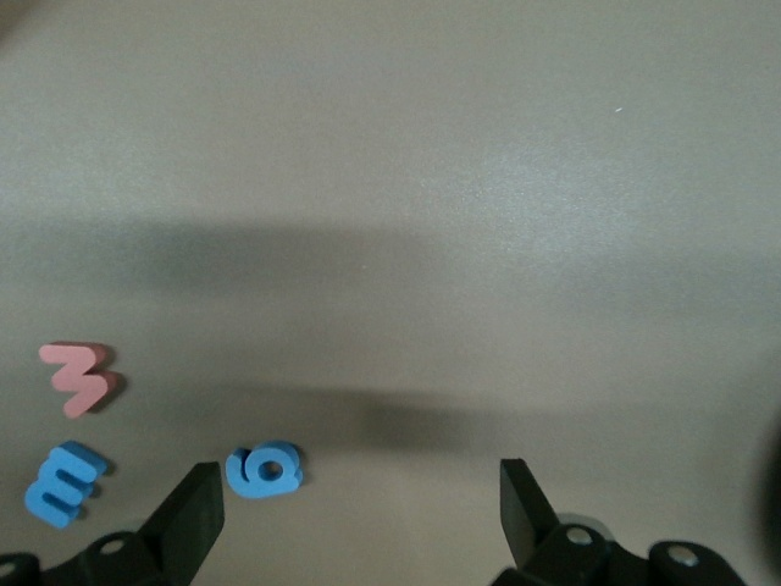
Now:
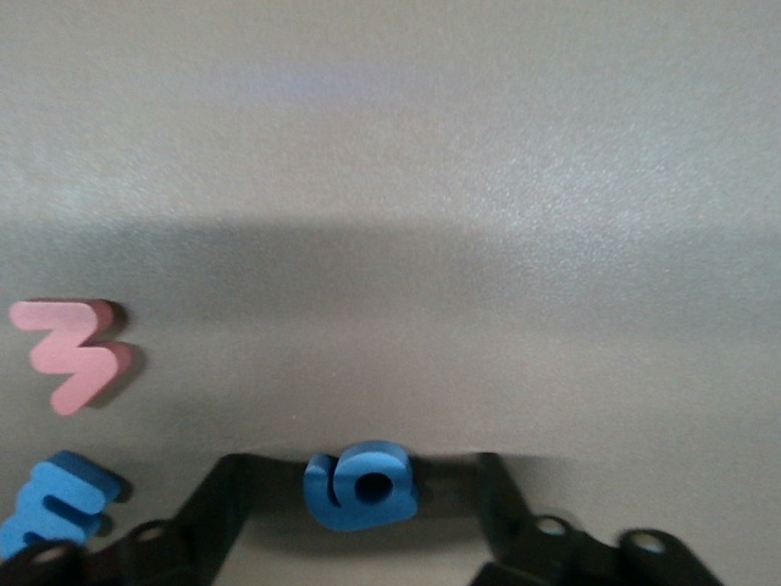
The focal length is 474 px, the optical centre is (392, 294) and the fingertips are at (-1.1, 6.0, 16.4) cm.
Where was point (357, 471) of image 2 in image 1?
[260, 460]
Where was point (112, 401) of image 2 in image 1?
[104, 409]
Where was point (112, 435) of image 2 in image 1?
[104, 430]
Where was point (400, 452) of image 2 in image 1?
[291, 448]
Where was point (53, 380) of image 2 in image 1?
[65, 395]
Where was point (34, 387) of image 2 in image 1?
[52, 399]
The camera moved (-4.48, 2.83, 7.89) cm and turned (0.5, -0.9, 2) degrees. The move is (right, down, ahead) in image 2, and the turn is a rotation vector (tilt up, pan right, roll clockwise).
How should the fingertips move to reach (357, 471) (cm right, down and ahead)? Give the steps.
Same point in image 1: (260, 460)
Lens distortion: small
Corrected for the turn = (260, 460) rotated by (-0.5, 0.9, -2) degrees = (274, 468)
Disparity in x = 274 - 357 = -83 px
Pixels from centre = 274 - 392 = -118 px
Depth = (focal length * move right - pixels from centre * move ahead) / disparity = (474 * (-4.48) - (-118) * 7.89) / (-83) = (-2123.52 - (-931.02)) / (-83) = -1192.5 / (-83) = 14.4 cm
Right of the camera = (x - centre x) * depth / focal length = (357 - 392) * 14.4 / 474 = -1.1 cm
Down from the camera = (y - centre y) * depth / focal length = (471 - 294) * 14.4 / 474 = 5.4 cm
Offset = (right, down, depth) - fingertips = (-1.1, 5.4, 14.4) - (-1.1, 6.0, 16.4) = (0.0, -0.6, -2.0) cm
Between the fingers? yes
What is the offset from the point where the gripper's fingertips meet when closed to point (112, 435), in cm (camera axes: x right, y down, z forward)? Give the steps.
Same point in image 1: (104, 430)
Lens distortion: small
Corrected for the turn = (104, 430) rotated by (-0.5, 0.9, -2) degrees = (118, 443)
Disparity in y = 443 - 435 = 8 px, too small to triangulate
Depth by eye ~ 14.7 cm
Right of the camera = (x - centre x) * depth / focal length = (112 - 392) * 14.7 / 474 = -8.7 cm
Down from the camera = (y - centre y) * depth / focal length = (435 - 294) * 14.7 / 474 = 4.4 cm
Offset = (right, down, depth) - fingertips = (-8.7, 4.4, 14.7) - (-1.1, 6.0, 16.4) = (-7.6, -1.6, -1.7) cm
Between the fingers? no
